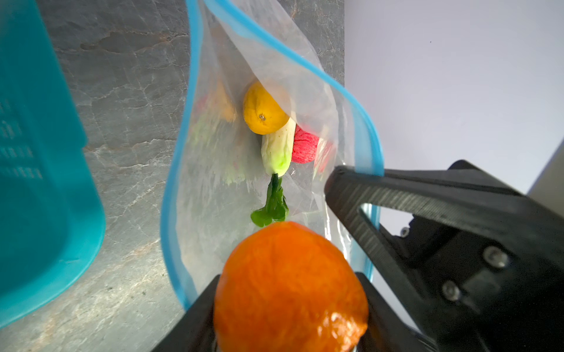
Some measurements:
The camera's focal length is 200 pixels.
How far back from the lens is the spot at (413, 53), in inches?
About 19.2 in.
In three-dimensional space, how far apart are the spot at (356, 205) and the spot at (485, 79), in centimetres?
About 56.1 cm.
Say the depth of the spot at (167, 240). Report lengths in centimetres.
About 22.8 cm.
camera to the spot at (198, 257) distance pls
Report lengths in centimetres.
About 25.9 cm.
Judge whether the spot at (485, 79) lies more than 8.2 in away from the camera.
Yes.
